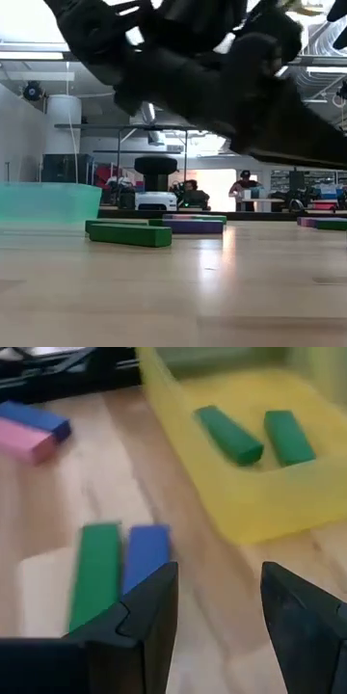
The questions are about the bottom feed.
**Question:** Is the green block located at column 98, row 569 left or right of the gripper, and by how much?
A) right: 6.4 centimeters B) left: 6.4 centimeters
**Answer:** B

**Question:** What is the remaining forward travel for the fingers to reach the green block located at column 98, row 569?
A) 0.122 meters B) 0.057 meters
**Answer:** B

